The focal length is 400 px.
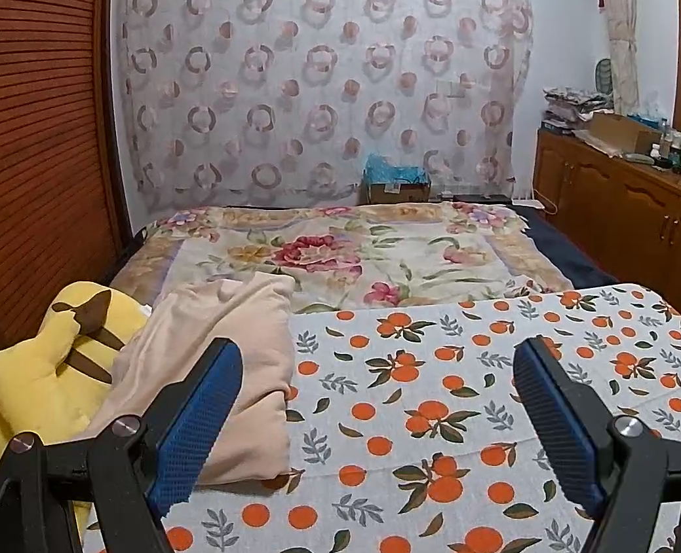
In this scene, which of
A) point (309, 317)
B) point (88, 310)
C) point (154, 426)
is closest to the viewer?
point (154, 426)

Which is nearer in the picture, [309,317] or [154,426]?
[154,426]

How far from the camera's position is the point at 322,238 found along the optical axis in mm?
1296

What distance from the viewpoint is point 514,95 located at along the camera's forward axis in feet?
6.349

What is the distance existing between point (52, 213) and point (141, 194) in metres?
1.372

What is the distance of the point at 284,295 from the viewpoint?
44.2 cm

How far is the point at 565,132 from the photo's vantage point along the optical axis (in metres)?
1.852

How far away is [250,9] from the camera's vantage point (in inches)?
66.44

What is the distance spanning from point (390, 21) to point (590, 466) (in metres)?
2.166

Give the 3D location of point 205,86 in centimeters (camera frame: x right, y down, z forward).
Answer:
(-72.3, -96.8, 186.0)

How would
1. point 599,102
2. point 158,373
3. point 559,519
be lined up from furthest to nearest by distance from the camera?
1. point 599,102
2. point 158,373
3. point 559,519

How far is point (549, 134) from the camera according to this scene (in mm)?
1978

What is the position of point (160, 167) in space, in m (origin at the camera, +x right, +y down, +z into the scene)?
(-1.014, -0.586, 2.050)

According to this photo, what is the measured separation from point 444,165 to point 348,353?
1.926 metres

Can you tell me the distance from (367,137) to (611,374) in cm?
190.7

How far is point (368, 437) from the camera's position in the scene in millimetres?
315

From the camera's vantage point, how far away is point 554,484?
0.835ft

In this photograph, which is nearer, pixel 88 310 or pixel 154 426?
pixel 154 426

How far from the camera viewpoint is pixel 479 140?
2057mm

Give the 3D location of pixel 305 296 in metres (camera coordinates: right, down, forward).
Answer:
(-0.085, 0.050, 0.988)

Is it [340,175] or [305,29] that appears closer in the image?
[305,29]

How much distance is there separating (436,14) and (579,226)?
4.387 ft

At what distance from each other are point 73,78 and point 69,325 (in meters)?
0.790
